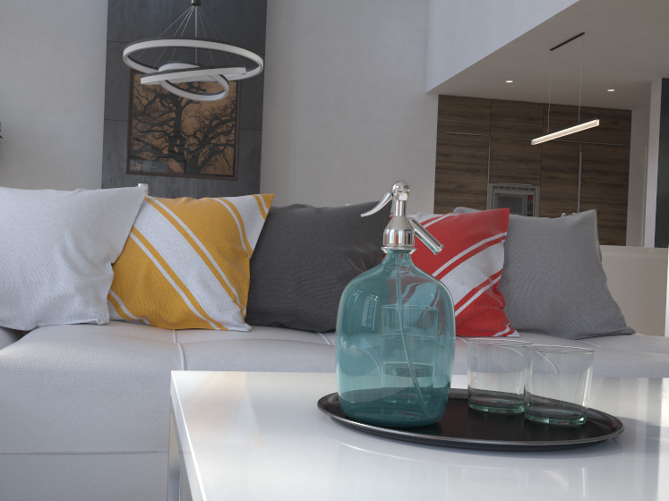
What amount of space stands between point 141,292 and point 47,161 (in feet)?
19.5

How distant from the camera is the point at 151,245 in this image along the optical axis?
86.8 inches

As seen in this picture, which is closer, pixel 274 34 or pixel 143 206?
pixel 143 206

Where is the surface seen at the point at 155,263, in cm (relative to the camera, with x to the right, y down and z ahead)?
(-50, 4, 218)

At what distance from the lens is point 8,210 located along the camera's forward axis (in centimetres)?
219

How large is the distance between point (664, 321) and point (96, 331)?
184 inches

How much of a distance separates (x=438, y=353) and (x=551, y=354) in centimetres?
14

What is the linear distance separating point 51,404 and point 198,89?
251 inches

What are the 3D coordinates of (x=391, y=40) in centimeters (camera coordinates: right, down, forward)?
(59, -218, 838)

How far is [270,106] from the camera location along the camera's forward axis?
807 cm

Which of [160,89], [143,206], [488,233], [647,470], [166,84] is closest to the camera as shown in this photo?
[647,470]

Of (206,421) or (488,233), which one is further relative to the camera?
(488,233)

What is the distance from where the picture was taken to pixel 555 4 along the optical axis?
586 centimetres

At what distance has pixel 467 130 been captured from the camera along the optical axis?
28.1ft

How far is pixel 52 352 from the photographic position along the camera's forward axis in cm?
156

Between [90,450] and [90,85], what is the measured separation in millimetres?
6729

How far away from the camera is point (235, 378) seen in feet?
3.74

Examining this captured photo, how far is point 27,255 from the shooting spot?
82.4 inches

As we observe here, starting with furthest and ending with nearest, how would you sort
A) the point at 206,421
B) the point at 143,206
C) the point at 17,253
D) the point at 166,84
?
the point at 166,84 > the point at 143,206 > the point at 17,253 > the point at 206,421

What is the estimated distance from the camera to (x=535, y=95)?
842 cm

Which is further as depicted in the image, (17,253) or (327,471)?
(17,253)

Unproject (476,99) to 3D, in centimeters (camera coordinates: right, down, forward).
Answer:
(150, -160, 860)

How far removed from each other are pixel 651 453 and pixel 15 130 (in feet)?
25.0
